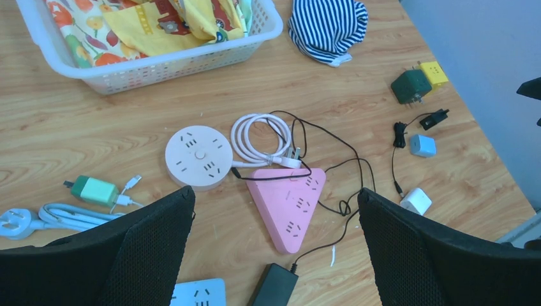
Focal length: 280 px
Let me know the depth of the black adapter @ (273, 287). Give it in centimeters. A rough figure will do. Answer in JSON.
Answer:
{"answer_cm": 38}
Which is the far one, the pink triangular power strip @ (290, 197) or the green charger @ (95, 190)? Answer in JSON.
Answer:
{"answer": "pink triangular power strip"}
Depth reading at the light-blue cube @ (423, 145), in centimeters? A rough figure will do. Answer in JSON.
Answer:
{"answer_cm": 58}
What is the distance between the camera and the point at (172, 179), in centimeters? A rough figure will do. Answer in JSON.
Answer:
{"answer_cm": 41}
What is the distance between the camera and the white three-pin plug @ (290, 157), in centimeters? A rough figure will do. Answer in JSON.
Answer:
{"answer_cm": 47}
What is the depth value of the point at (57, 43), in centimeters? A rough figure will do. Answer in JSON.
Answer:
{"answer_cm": 36}
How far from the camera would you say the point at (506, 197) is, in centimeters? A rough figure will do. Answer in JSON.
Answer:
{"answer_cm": 63}
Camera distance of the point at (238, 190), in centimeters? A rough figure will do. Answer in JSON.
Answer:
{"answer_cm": 44}
